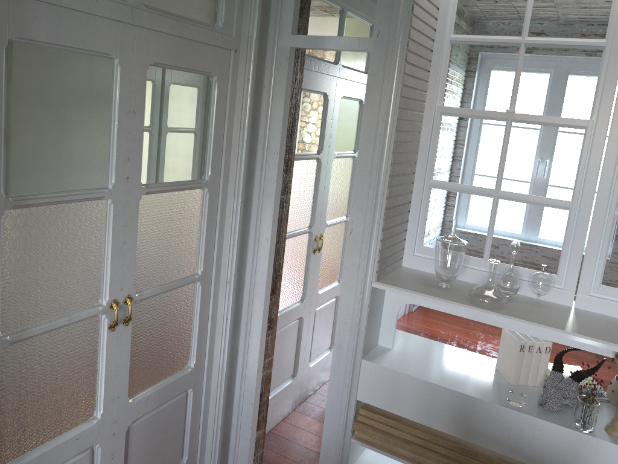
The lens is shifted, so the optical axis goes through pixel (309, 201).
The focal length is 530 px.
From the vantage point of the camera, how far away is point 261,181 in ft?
7.96

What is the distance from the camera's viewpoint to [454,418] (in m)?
2.12

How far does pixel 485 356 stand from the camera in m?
2.45

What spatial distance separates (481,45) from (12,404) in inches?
85.7

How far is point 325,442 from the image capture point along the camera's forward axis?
94.8 inches

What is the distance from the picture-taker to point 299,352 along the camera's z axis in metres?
3.33

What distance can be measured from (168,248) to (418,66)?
1260 millimetres

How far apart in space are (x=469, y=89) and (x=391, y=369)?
4.06ft

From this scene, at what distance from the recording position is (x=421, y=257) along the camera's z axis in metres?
2.46

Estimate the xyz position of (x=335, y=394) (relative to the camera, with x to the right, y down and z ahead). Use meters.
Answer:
(0.12, 0.85, 2.36)

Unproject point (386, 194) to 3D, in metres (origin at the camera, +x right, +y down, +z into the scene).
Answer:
(0.31, -0.03, 2.17)

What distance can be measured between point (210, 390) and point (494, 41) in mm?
2008

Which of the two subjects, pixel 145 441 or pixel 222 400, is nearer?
pixel 145 441

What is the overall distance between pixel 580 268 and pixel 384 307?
0.83 m

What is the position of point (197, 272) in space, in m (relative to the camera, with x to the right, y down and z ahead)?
(-0.48, 0.31, 2.31)

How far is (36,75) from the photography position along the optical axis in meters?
1.51

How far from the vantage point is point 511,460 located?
208 cm

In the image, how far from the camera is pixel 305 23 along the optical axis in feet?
7.59

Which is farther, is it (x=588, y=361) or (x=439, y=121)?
(x=588, y=361)

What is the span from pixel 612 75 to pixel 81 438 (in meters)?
2.36

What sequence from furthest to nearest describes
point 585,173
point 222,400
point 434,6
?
point 222,400 > point 434,6 > point 585,173

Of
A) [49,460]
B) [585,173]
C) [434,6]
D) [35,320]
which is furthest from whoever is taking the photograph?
[434,6]
